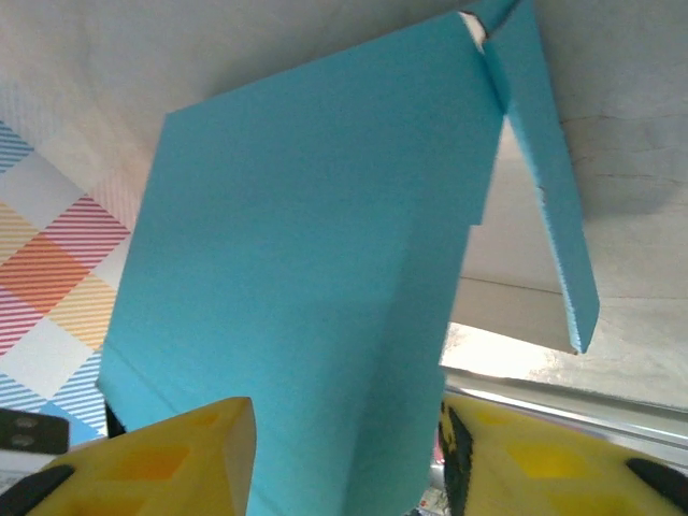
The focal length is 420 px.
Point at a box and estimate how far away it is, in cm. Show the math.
Location: (302, 247)
Edges: (273, 77), (423, 490)
Size in the image = sqrt((423 - 273)**2 + (490 - 77)**2) = 439 px
True size ~ 14.4 cm
Depth = focal length * true size / size in the image = 420 * 14.4 / 439 = 13.8 cm
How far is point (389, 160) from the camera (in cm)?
11.0
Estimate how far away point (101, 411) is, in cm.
64.6
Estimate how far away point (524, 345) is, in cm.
26.6
